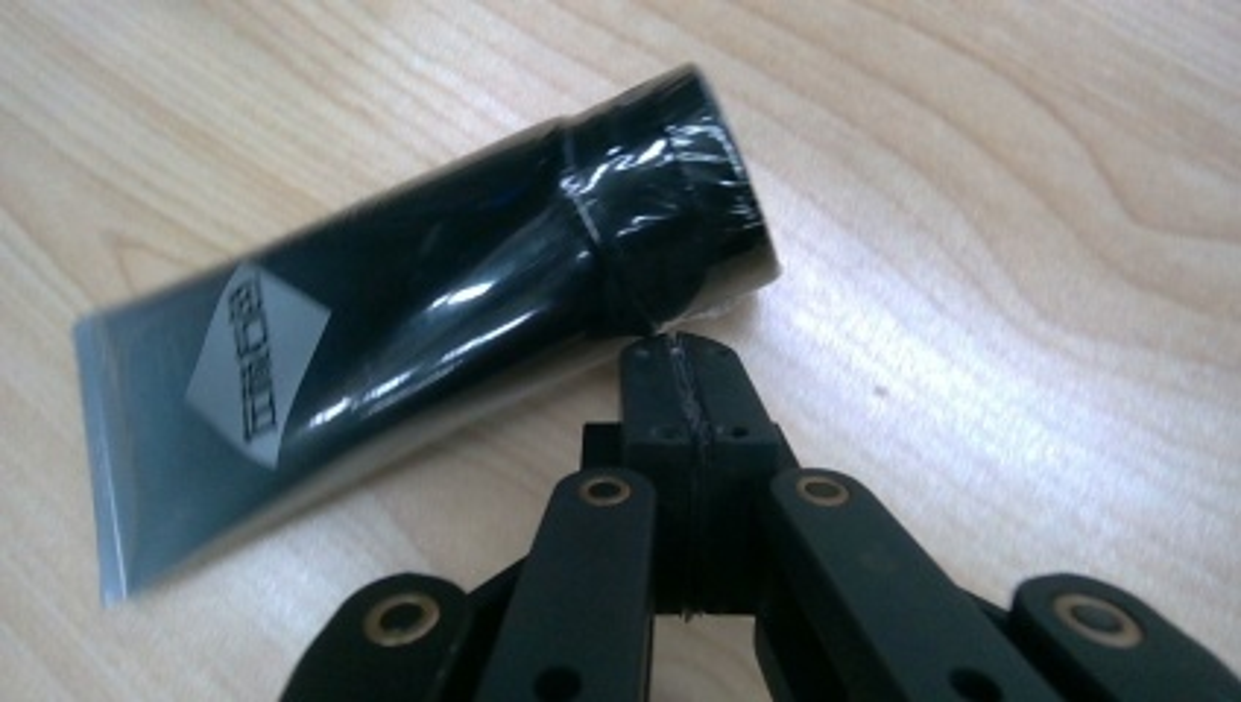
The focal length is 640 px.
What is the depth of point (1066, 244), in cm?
11.8
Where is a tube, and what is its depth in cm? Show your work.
Location: (273, 375)
Endpoints: (341, 214), (447, 429)
Size in the image = sqrt((447 - 341)^2 + (429 - 214)^2) = 240 px
Real size ≈ 4.3 cm
Distance from the camera = focal length * real size / size in the image = 640 * 4.3 / 240 = 11.5 cm
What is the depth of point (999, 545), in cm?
11.3
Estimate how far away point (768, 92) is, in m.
0.130
